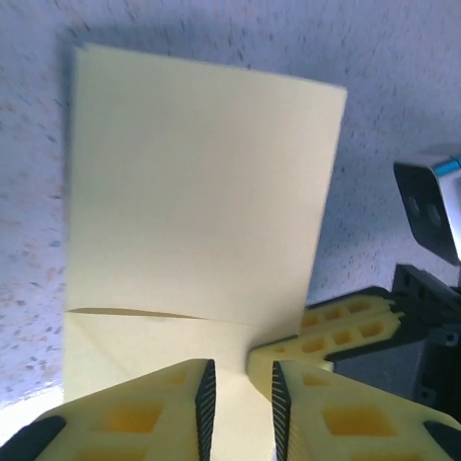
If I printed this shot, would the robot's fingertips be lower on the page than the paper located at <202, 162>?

yes

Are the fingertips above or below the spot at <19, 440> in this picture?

above

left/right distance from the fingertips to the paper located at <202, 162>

left by 16 mm

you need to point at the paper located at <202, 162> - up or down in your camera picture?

up

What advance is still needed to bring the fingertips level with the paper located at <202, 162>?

76 mm

